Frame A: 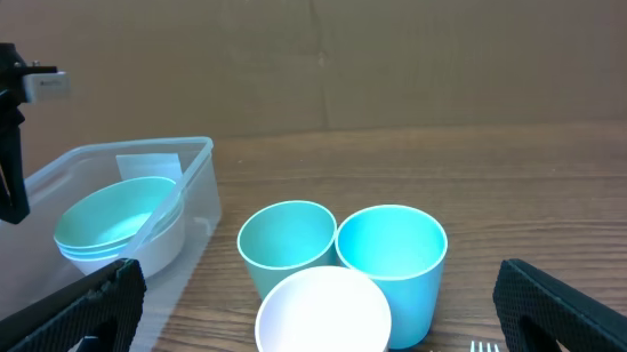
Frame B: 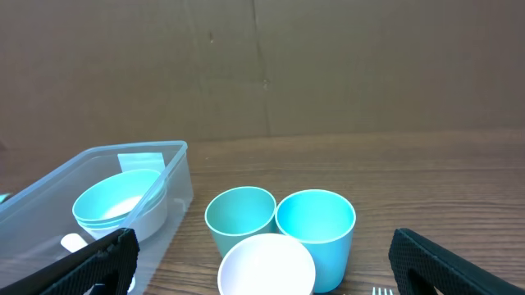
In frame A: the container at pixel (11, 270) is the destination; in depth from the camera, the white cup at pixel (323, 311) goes farther
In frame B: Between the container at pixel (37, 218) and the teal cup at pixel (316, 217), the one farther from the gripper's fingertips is the container.
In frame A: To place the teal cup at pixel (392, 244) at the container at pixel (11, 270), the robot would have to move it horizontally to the left in the image.
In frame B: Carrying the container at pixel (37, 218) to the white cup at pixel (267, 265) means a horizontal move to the right in the frame.
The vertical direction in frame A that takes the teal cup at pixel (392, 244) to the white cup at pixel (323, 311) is down.
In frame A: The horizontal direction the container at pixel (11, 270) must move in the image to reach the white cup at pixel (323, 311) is right.
